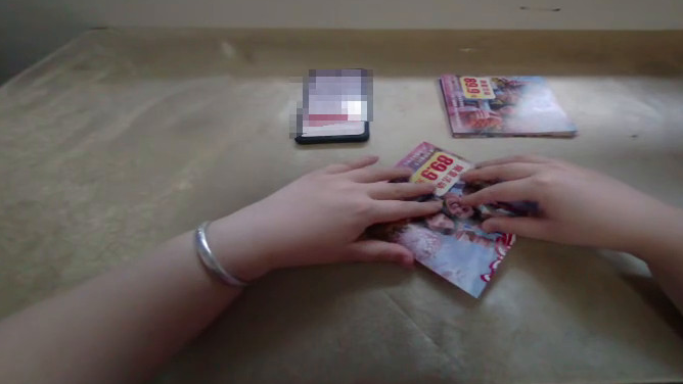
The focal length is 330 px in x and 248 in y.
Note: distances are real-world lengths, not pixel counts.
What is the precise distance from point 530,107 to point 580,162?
0.11m

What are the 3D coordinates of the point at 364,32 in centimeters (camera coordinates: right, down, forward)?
(3.4, -35.0, 49.0)

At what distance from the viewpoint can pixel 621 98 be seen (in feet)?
1.10

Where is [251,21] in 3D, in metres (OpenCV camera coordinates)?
(-0.154, -0.384, 0.533)

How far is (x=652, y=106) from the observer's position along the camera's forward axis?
32.2cm

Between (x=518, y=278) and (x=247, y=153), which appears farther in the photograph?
(x=247, y=153)

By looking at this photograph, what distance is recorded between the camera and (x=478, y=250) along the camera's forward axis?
0.26 m

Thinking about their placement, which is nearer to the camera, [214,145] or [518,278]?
[518,278]

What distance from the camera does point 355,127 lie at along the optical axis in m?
0.35

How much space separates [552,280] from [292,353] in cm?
19.1

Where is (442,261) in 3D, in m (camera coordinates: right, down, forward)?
(0.077, 0.069, 0.254)

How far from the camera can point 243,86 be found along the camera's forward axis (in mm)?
431

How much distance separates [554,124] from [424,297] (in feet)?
0.92

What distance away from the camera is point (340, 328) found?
0.25m

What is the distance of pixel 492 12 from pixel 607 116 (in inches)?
12.12

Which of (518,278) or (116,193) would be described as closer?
(518,278)

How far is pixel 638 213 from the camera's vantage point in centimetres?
18.4

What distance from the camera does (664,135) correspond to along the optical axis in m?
0.29

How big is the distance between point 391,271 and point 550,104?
1.030ft

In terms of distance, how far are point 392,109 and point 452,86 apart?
97mm

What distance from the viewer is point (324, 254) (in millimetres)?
239
